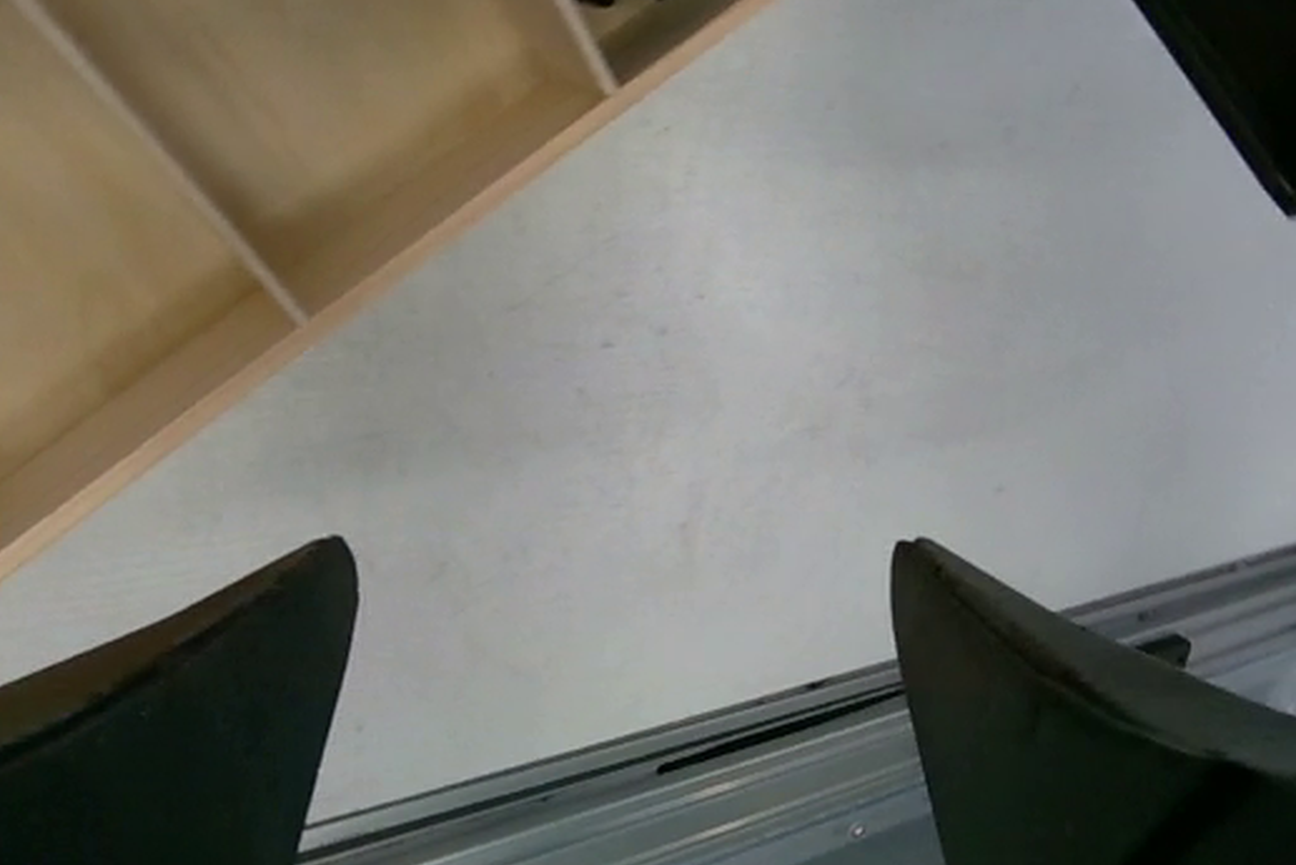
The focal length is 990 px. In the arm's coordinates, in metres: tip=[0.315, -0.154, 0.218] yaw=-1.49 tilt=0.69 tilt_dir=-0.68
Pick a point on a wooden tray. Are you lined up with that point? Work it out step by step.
Wooden tray: pixel (199, 78)
Going straight down, the gripper lands at: (378, 311)
Gap right in the image ≈ -0.032 m
Gap up in the image ≈ 0.060 m
Image right, in the arm's axes = (cos(yaw), sin(yaw)) = (cos(-1.49), sin(-1.49)) = (0.081, -0.997)
Image up, in the arm's axes = (-sin(yaw), cos(yaw)) = (0.997, 0.081)
Move = gap right · image right + gap up · image up = -0.032 · (0.081, -0.997) + 0.060 · (0.997, 0.081) = (0.057, 0.037) m
Goal = tip + move = (0.315, -0.154) + (0.057, 0.037) = (0.372, -0.117) m
Distance to move = √(0.057² + 0.037²) = 0.068 m
Lined up (within 0.02 m)? 0.068 ≥ 0.02, so no
